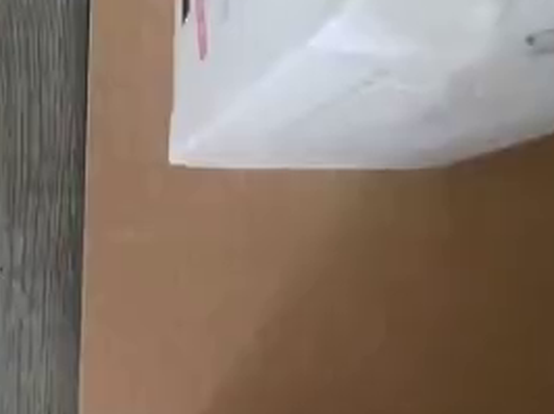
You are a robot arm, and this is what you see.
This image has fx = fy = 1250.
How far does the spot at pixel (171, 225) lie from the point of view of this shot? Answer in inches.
Close to 11.5 inches.
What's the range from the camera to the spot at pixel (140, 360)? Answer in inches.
Looks like 11.4 inches.
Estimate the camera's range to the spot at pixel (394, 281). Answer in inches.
Roughly 11.8 inches from the viewpoint.
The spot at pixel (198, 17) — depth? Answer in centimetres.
About 23.9 centimetres.
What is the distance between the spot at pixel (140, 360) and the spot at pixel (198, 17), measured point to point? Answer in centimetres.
My estimate is 8.9 centimetres.
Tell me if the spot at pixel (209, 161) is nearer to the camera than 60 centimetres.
yes
